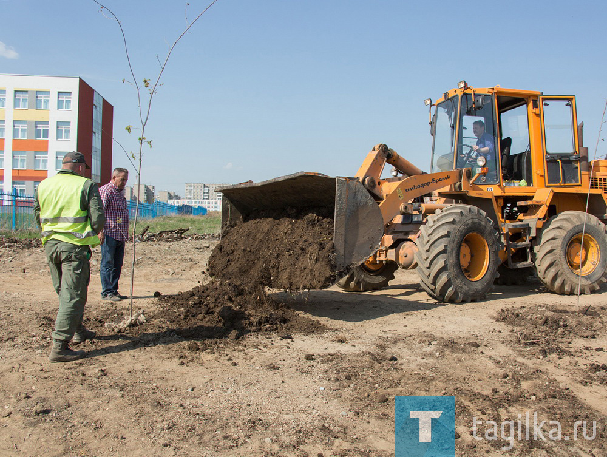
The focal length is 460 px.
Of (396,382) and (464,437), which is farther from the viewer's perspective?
(396,382)

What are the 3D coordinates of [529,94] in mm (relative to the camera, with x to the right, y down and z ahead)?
(3853, -2292, 7867)

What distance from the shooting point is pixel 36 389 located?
3.34 meters

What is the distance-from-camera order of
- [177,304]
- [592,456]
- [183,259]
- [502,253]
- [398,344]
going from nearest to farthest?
1. [592,456]
2. [398,344]
3. [177,304]
4. [502,253]
5. [183,259]

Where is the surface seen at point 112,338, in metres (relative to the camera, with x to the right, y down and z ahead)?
(-1.88, 1.09, 4.54)

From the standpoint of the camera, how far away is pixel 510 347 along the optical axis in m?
4.55

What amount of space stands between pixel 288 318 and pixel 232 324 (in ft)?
2.25

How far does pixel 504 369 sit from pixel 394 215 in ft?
9.70

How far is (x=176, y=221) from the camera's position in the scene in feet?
107

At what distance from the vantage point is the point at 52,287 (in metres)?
7.38

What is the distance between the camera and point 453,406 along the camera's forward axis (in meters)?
3.21

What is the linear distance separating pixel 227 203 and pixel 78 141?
38265 millimetres

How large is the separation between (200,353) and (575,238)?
22.2 feet

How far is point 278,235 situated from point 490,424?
3596 millimetres

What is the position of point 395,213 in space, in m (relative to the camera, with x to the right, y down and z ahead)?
(1.31, -0.21, 6.54)

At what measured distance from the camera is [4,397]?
3195 mm

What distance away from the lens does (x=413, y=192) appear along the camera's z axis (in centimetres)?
677

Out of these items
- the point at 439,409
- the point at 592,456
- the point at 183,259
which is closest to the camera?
the point at 592,456

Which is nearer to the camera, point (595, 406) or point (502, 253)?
point (595, 406)

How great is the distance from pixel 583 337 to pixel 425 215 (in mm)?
2773

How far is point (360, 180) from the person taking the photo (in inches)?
244

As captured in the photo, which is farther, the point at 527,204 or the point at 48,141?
the point at 48,141

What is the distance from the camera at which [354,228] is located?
17.7 feet
